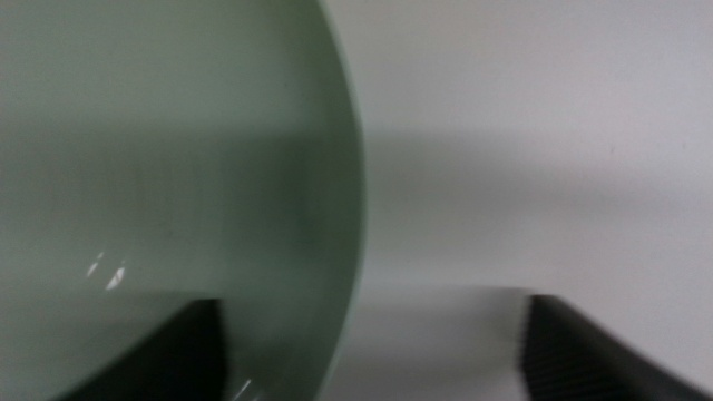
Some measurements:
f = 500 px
Q: Along the viewing direction, how far away is the spot at pixel column 580, row 130? Report lengths in inches. No need to be exact. Number only.
A: 5
Q: what is distance of the spot at pixel column 704, row 279 to the camera
Report lengths in inches. No need to be exact. Number only.
A: 5
Q: What's the z-distance of the spot at pixel column 499, row 310 from the camera? Report lengths in inches. No need to be exact. Number only.
A: 5
Q: How much distance separates the camera from the green bowl near column 167, row 167? Report lengths in inches. No need to be exact. Number only.
A: 5
Q: How far apart, point to point, are the spot at pixel column 505, row 209 and the green bowl near column 167, row 167? Report lengths in inches. No need to be exact. Number only.
A: 3
